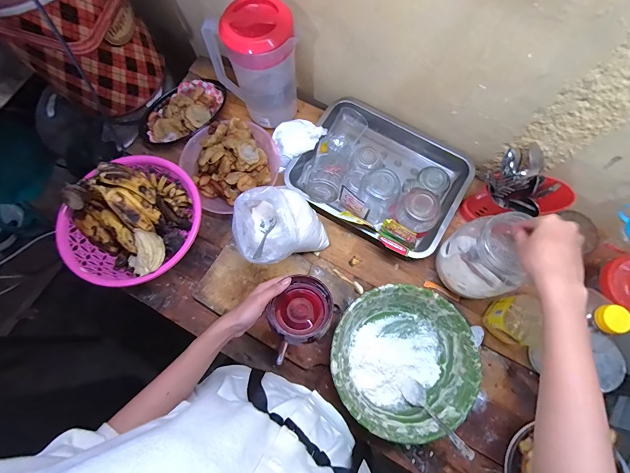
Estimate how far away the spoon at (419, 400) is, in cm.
51.8
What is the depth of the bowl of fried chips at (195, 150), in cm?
68.7
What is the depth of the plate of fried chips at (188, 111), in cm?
73.4
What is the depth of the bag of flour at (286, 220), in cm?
59.4
